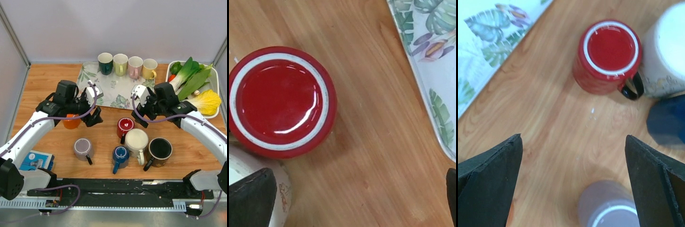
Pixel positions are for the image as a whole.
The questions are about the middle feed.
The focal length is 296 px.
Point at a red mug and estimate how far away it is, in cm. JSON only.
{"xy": [278, 100], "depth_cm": 21.1}
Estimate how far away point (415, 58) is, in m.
0.31
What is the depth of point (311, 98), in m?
0.21
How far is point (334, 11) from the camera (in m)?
0.30
